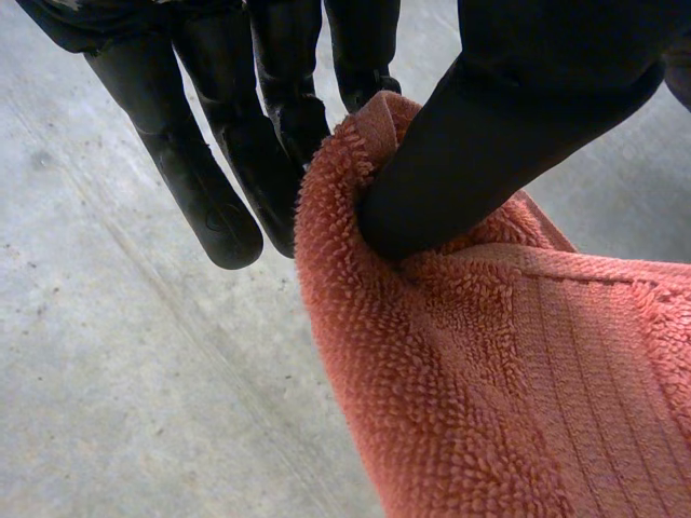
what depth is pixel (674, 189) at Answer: roughly 1257 millimetres
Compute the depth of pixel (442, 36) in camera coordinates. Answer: roughly 1111 millimetres
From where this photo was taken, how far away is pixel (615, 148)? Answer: roughly 1269 millimetres
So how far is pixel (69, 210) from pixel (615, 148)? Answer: roughly 1435 millimetres
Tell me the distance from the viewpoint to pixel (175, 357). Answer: roughly 717 millimetres
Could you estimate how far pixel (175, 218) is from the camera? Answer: roughly 824 millimetres
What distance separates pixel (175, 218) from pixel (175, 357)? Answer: roughly 273 millimetres
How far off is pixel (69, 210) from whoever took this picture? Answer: roughly 776 millimetres
